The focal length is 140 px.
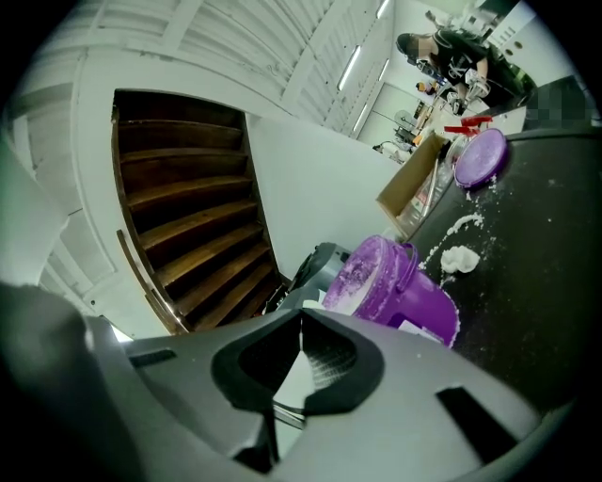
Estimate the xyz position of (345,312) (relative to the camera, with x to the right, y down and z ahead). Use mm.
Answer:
(83, 136, 236)

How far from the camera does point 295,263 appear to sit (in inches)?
70.03

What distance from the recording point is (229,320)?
1282mm

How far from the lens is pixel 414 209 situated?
66.3cm

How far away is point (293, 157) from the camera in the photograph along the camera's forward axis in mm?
1349

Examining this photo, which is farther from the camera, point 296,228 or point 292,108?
point 292,108

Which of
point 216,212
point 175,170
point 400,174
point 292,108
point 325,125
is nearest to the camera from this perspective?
point 400,174

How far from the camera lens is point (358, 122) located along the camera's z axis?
3.932m

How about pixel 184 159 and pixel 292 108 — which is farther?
pixel 292 108

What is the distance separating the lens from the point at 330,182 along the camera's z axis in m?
1.308

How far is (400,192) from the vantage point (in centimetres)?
70.2

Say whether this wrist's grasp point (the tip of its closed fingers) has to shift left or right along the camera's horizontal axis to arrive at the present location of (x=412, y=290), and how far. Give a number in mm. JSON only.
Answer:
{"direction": "right", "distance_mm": 119}

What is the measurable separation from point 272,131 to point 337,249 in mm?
1407

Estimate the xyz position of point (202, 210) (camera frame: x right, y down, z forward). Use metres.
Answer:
(-0.858, -0.241, 1.090)

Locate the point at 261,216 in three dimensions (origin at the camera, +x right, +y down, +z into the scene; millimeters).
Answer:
(-474, -261, 1656)

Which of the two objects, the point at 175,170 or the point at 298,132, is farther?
the point at 298,132

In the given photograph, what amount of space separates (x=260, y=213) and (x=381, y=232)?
4.391ft

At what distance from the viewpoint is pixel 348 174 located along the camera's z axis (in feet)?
4.070

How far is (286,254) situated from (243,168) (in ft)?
3.788

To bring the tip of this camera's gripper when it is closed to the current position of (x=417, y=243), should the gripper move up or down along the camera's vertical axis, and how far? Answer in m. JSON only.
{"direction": "up", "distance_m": 0.038}

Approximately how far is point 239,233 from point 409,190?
1.474 m

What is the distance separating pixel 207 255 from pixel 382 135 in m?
6.246

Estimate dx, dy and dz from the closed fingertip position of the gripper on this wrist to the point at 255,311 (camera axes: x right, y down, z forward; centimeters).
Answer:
(-52.2, 80.9, 140.8)

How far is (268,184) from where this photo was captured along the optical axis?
1524mm

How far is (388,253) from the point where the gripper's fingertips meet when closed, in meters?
0.110

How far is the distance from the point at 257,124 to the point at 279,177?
0.699 m

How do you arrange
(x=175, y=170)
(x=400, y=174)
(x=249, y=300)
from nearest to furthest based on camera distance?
1. (x=400, y=174)
2. (x=175, y=170)
3. (x=249, y=300)
